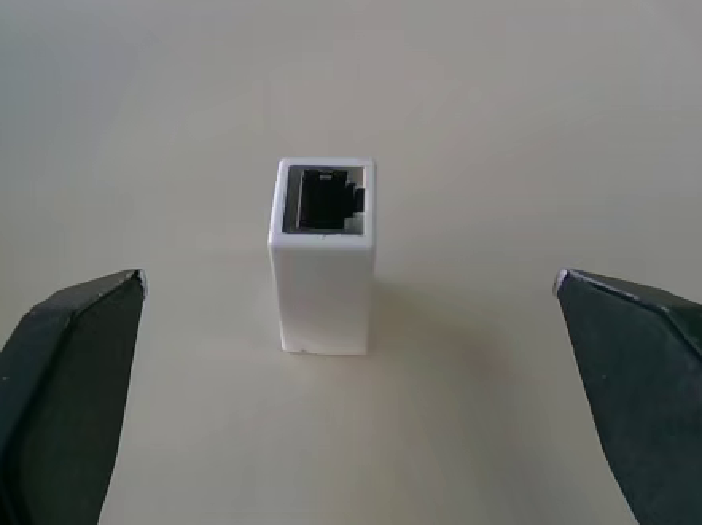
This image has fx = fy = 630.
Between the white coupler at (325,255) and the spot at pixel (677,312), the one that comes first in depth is the spot at pixel (677,312).
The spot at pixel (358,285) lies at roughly 12 cm from the camera.
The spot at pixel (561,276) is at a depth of 11 cm.
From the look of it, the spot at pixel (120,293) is 9 cm from the camera.
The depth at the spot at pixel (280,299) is 12 cm.
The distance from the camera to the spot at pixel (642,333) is 8 cm.
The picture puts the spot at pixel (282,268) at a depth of 12 cm.
